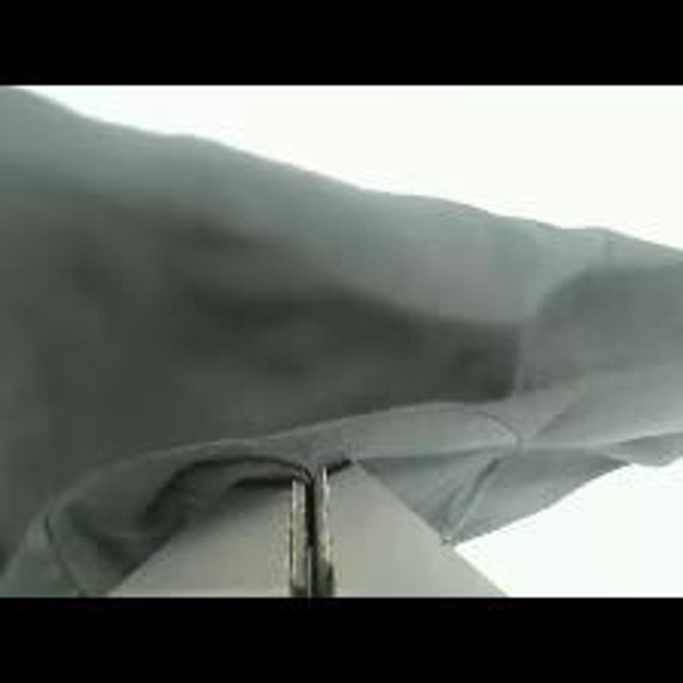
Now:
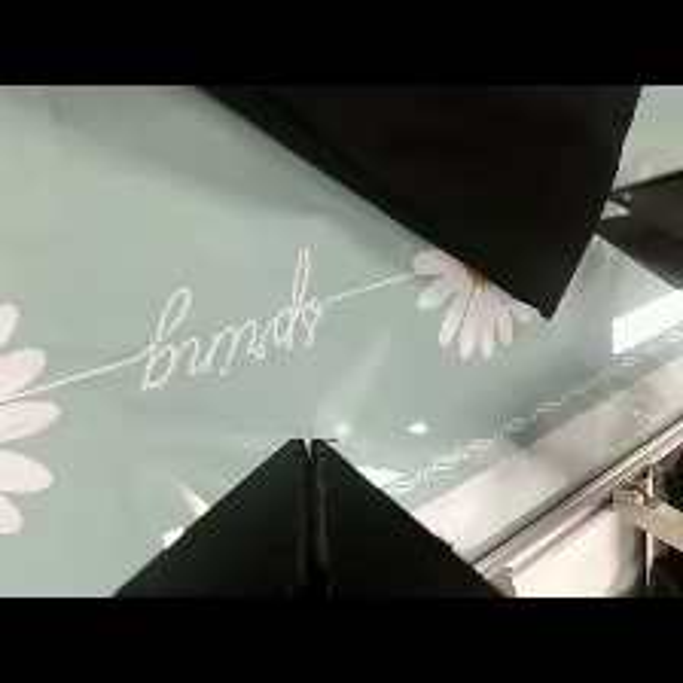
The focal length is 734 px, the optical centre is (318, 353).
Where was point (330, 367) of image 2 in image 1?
out of view
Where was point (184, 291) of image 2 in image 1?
out of view
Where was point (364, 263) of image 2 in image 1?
out of view
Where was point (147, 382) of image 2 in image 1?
out of view
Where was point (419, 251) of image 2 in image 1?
out of view
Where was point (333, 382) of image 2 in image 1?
out of view
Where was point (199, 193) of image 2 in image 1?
out of view
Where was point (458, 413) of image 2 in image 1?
out of view
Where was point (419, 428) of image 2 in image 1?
out of view
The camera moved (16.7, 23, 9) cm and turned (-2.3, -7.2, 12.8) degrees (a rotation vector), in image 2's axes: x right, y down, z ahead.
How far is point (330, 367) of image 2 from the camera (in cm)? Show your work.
In image 1: out of view, so can't triangulate
Depth: about 34.7 cm
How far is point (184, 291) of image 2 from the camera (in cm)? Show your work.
In image 1: out of view, so can't triangulate
Depth: about 29.3 cm
